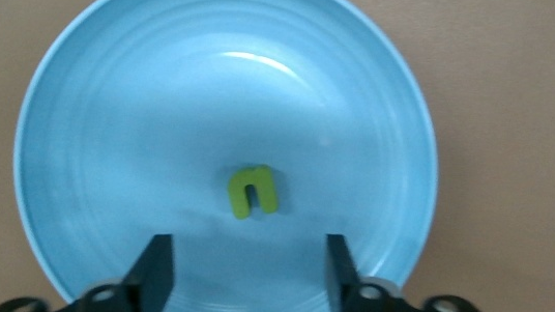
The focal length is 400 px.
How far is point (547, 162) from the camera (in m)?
0.205
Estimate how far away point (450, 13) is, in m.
0.199
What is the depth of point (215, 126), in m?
0.202
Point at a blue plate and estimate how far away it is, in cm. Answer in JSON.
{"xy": [198, 75], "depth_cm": 19.9}
